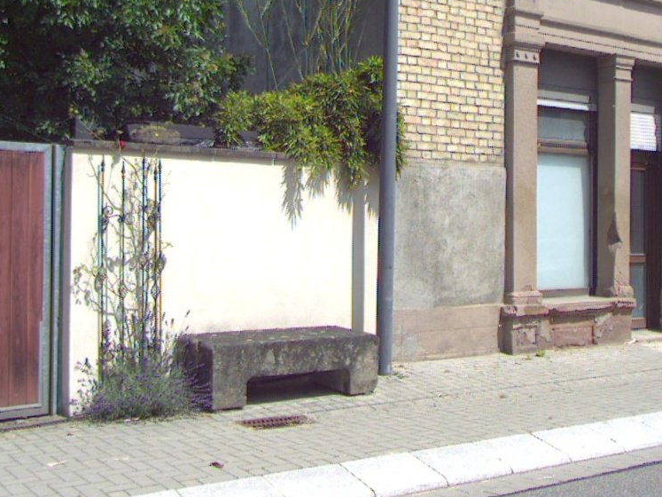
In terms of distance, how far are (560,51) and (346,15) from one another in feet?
10.0

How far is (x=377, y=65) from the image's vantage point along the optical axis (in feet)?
25.8

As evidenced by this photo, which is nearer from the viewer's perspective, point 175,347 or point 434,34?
point 175,347

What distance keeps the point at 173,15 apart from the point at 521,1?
12.6 ft

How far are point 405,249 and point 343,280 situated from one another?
815mm

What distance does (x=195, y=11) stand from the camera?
7.24m

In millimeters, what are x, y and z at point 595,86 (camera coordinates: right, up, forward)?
(3091, 1827, 10305)

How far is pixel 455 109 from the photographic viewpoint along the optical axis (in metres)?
8.74

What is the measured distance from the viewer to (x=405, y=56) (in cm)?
836

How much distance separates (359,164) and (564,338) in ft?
11.1

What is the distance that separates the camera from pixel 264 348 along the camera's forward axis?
655 centimetres

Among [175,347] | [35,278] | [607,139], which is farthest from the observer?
[607,139]

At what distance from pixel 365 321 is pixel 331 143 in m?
1.61

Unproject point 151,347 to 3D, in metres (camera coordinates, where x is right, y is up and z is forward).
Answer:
(-1.39, -0.74, 6.76)

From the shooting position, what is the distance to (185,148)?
22.5 ft

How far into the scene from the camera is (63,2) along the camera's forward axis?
7.24 meters

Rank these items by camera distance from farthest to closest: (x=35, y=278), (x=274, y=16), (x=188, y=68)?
(x=274, y=16), (x=188, y=68), (x=35, y=278)

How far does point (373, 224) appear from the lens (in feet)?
25.9

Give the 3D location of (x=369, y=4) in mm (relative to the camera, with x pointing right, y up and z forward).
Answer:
(360, 2242, 8285)

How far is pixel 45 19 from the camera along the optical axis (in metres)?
7.26

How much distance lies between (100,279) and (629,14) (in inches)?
281

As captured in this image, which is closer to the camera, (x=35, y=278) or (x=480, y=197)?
(x=35, y=278)

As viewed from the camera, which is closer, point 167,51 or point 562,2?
point 167,51
